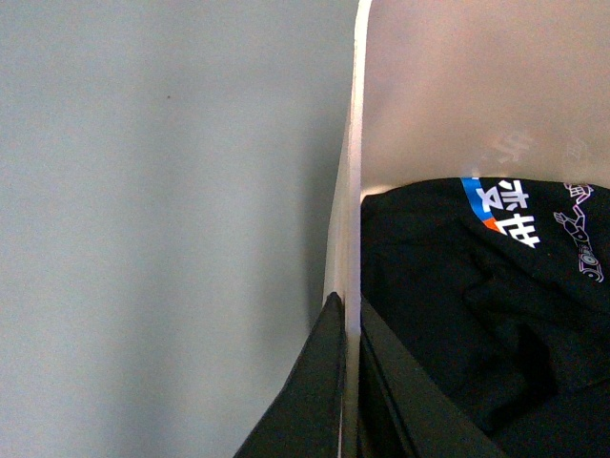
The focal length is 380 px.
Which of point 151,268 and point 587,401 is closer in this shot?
point 587,401

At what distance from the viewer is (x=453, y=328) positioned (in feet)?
0.864

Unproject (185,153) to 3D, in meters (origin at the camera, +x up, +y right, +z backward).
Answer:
(0.071, -0.104, -0.333)

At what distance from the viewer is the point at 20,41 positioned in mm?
374

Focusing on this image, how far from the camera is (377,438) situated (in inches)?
2.82

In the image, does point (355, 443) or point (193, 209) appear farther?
point (193, 209)

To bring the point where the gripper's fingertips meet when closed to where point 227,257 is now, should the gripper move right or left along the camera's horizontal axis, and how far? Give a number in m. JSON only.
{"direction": "left", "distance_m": 0.072}

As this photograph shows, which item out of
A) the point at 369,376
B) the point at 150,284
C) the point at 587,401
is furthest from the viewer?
the point at 150,284

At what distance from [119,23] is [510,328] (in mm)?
447

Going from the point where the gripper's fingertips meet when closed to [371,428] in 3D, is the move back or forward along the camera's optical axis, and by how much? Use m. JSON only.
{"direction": "back", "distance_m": 0.027}

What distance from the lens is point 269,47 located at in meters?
0.370

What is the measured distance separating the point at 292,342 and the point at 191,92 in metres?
0.244

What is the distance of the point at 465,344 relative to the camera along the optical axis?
25.9 centimetres

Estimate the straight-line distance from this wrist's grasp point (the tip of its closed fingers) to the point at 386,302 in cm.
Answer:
17.7

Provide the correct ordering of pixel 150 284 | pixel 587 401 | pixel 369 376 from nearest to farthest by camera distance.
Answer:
1. pixel 369 376
2. pixel 587 401
3. pixel 150 284

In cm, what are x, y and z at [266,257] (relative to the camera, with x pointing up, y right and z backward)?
(-1.8, -3.0, -30.3)

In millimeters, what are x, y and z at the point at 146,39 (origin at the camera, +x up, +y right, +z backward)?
(194, -157, -375)

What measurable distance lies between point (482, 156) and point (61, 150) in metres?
0.352

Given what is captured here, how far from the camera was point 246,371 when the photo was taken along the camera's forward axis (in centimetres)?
27.7

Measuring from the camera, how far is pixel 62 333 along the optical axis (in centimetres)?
28.4

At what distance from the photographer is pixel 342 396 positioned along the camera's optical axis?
7.5 centimetres

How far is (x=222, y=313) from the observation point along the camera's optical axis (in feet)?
0.950

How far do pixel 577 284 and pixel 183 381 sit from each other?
28.9 cm

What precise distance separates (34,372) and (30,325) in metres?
0.035

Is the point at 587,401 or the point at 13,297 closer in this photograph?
the point at 587,401

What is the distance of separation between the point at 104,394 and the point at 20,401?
0.059 metres

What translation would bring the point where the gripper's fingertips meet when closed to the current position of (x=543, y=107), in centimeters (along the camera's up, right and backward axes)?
(9.0, 12.4, -10.9)
